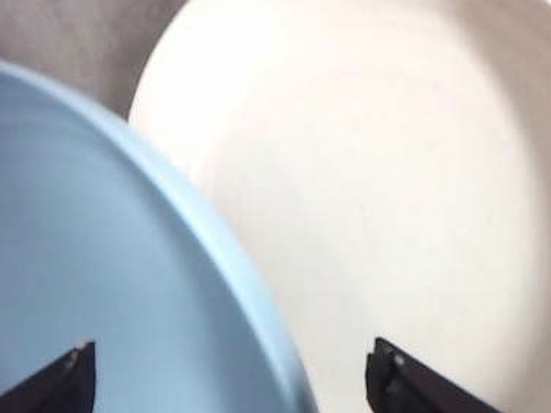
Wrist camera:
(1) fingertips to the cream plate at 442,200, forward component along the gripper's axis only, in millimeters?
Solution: 92 mm
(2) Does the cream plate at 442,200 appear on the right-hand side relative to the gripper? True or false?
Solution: true
